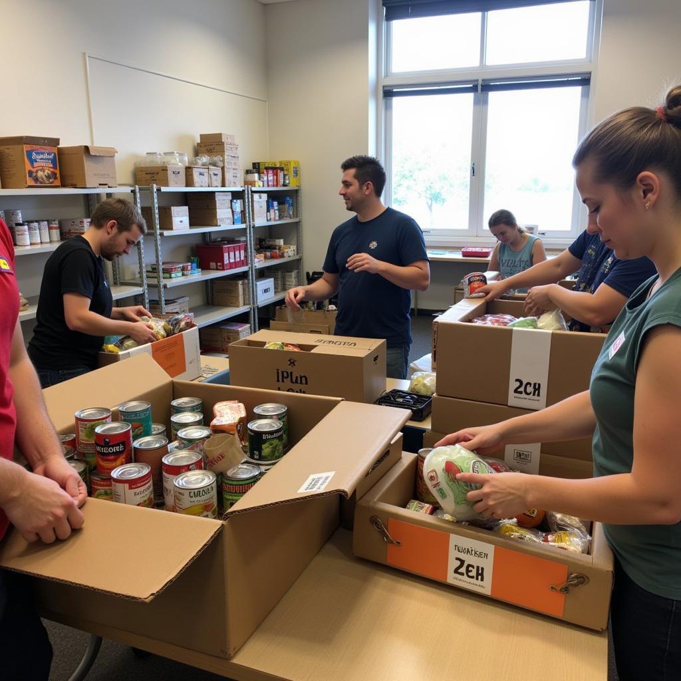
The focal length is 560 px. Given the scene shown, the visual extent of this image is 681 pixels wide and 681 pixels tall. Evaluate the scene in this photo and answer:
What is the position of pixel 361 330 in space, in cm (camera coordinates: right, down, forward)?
(10, -5, 266)

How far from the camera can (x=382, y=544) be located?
1.12 meters

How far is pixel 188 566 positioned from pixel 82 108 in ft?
13.2

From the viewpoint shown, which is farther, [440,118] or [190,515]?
[440,118]

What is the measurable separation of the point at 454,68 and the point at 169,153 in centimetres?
344

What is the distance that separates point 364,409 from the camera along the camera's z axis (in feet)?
4.13

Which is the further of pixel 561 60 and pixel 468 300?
pixel 561 60

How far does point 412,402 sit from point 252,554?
40.5 inches

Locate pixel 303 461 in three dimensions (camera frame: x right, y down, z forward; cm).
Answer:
(-7, 22, 103)

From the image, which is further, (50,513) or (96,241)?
(96,241)

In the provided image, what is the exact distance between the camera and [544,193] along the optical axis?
6320 millimetres

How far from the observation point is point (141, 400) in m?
1.46

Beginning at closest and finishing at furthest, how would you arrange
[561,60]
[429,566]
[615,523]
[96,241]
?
[615,523]
[429,566]
[96,241]
[561,60]

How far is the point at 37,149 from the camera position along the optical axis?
10.4 feet

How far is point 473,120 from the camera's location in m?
6.32

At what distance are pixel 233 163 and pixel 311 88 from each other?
164 cm

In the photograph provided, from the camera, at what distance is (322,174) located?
6.39 m

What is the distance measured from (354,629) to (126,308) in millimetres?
2085

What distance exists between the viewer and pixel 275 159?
6.61 m

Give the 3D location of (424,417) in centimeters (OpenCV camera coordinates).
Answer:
(27, 25, 184)

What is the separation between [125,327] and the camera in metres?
2.34

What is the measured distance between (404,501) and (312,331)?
1.05m

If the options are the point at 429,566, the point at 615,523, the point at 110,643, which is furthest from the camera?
the point at 110,643
